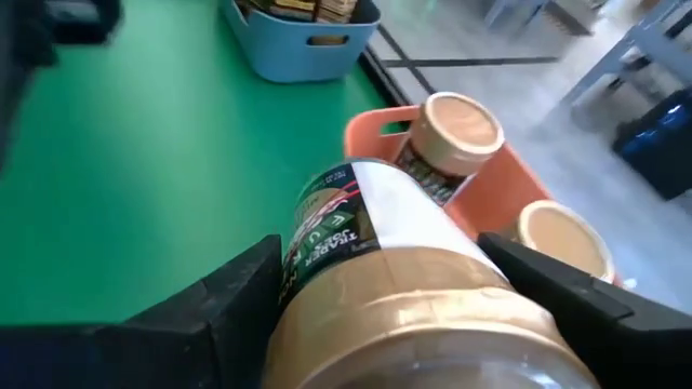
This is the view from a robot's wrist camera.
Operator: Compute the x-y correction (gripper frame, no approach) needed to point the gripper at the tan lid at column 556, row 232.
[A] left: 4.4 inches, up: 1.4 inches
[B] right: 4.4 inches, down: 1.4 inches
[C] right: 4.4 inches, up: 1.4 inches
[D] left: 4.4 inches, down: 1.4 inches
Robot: B
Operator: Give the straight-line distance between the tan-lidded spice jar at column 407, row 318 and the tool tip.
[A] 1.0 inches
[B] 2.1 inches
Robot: B
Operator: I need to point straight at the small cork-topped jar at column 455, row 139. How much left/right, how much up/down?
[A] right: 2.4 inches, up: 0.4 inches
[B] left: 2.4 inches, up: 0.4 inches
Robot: A
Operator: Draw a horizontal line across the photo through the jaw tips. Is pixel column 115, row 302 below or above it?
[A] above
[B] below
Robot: B
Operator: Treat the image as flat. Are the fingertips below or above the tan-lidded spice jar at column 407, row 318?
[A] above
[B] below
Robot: A
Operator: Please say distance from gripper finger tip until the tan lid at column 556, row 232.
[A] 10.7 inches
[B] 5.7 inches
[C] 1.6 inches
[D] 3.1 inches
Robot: B
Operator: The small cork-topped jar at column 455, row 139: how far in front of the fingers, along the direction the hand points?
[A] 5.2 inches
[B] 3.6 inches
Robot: A
